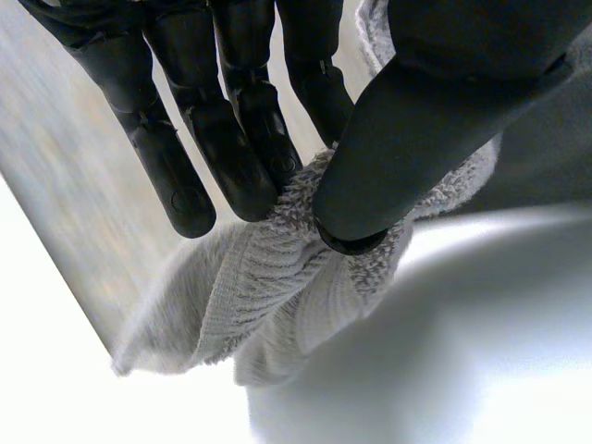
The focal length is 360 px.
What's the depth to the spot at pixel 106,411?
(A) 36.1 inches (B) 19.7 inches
(B) 19.7 inches
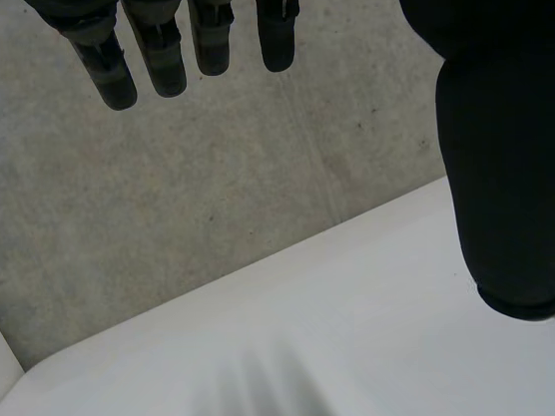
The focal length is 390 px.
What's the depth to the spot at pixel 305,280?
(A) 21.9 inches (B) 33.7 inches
(A) 21.9 inches
